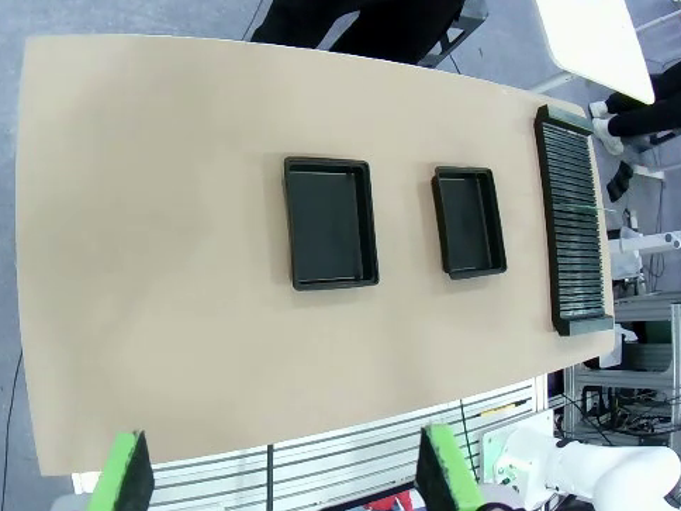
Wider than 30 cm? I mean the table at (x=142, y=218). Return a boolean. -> True
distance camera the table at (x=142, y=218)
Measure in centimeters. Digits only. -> 64.4
